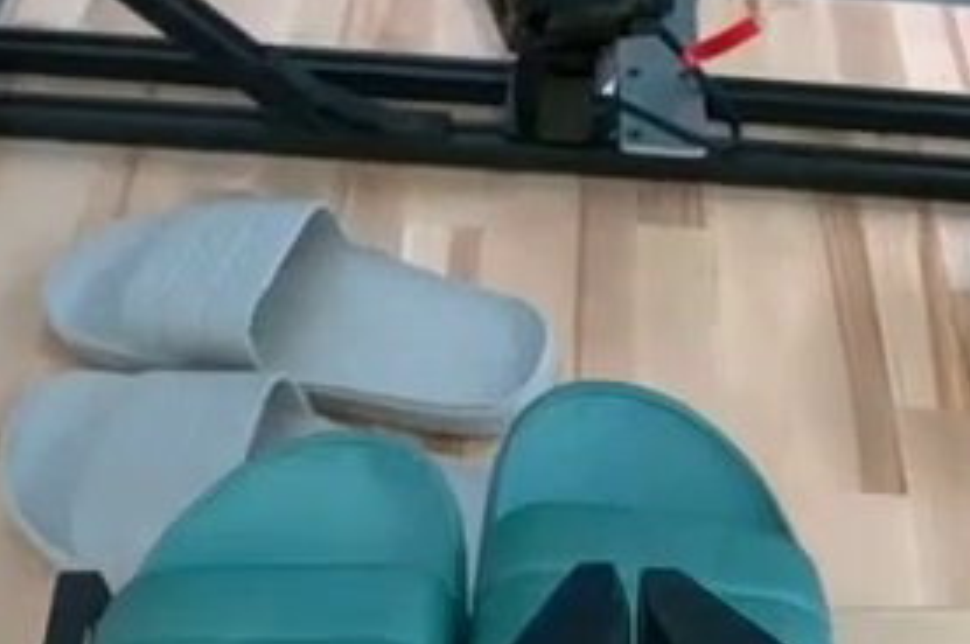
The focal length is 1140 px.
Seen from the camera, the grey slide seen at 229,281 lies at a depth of 53.1 cm.
